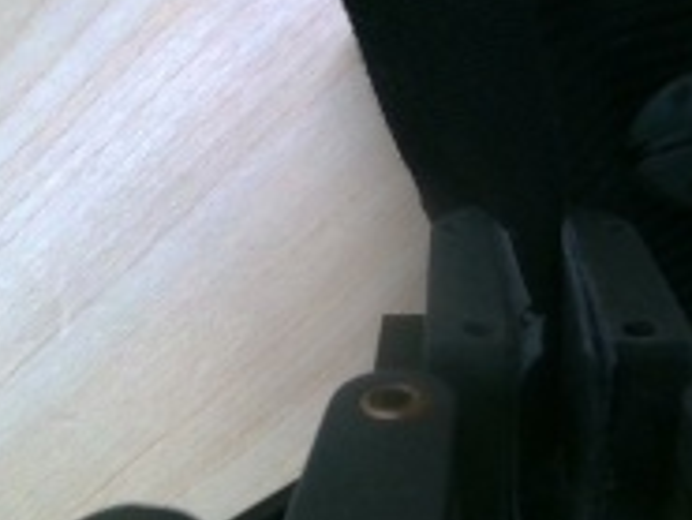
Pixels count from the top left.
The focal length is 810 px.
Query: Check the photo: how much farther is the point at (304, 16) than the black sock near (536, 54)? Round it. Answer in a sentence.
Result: Seen from the camera, the point at (304, 16) lies further off than the black sock near (536, 54) by about 5 cm.
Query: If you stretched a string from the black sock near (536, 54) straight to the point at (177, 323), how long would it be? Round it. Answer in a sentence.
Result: The black sock near (536, 54) and the point at (177, 323) are 8 cm apart.
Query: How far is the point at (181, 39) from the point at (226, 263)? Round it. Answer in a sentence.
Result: The segment joining the point at (181, 39) and the point at (226, 263) has a length of 4 cm.
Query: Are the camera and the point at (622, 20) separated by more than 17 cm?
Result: No
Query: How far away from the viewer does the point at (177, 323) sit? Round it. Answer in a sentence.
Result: The range from the camera to the point at (177, 323) is 15 cm.
